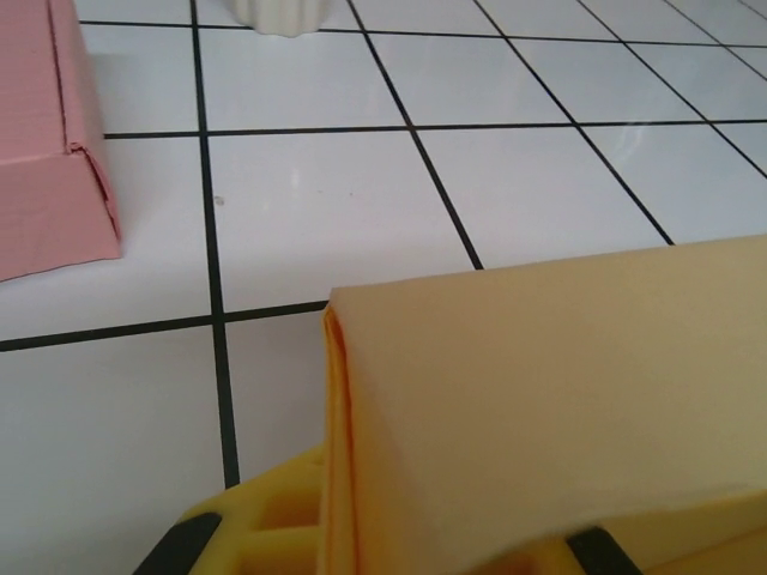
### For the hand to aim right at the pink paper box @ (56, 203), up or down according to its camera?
up

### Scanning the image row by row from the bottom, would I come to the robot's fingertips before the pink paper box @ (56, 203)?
Yep.

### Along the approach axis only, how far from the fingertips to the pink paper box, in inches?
2.7

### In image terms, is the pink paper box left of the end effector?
Yep.

